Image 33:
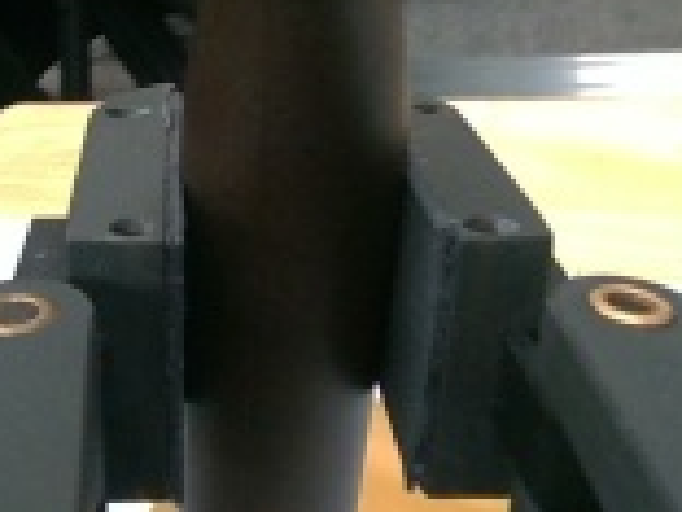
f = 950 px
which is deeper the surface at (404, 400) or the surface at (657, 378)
surface at (404, 400)
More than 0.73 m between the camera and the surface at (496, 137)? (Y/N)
N
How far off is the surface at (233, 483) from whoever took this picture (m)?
0.098
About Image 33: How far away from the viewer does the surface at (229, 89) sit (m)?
0.083
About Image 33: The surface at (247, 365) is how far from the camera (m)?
0.092
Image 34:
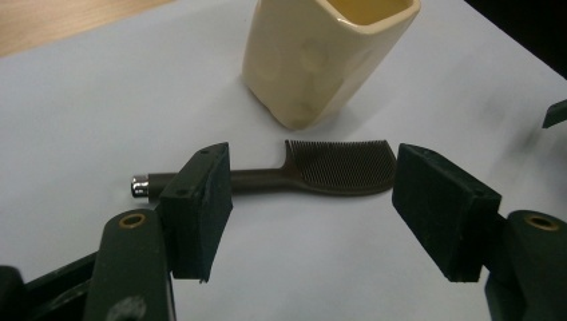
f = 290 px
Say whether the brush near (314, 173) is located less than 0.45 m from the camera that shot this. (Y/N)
Y
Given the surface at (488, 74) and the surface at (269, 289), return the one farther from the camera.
surface at (488, 74)
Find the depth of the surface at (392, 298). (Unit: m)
0.212
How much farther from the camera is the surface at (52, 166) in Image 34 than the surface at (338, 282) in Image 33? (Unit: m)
0.096
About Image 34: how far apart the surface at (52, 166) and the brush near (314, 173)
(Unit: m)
0.179
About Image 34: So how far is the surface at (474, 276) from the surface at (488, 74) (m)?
0.411
